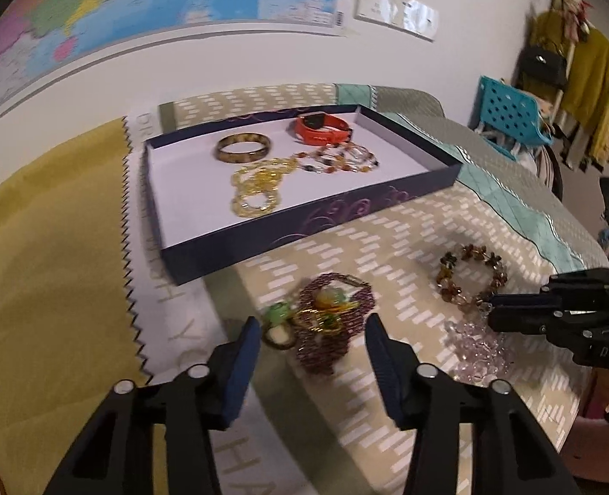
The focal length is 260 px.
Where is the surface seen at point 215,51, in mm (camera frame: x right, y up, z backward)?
(-128, 279, -280)

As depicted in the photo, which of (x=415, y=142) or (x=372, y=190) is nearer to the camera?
(x=372, y=190)

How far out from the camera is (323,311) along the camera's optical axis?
0.452 feet

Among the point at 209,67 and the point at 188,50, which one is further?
the point at 209,67

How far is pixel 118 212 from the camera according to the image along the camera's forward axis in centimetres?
19.3

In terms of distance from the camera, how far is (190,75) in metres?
0.28

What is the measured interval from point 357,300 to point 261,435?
9.3 centimetres

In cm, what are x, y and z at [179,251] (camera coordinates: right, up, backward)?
(-7.0, -0.2, -13.3)

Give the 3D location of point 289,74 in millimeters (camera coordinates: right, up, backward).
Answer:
(-27, 283, -361)

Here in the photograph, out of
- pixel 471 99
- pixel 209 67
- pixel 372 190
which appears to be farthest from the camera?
pixel 471 99

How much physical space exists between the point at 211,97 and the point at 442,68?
592mm

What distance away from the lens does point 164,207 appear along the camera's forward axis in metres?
0.20

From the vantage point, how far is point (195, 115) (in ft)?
1.02

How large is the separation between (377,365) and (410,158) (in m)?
0.28

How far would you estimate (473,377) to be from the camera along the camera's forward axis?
11.8 cm

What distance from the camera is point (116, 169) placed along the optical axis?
0.24 metres

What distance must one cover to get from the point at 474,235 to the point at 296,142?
0.713 ft

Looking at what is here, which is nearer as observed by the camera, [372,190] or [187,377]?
[187,377]

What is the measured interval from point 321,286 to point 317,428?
3.25 inches

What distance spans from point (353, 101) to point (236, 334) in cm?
45.7

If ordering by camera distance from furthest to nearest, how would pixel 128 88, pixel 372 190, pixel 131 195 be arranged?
pixel 128 88
pixel 131 195
pixel 372 190

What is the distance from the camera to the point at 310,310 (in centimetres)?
13.8

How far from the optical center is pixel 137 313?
0.13 m
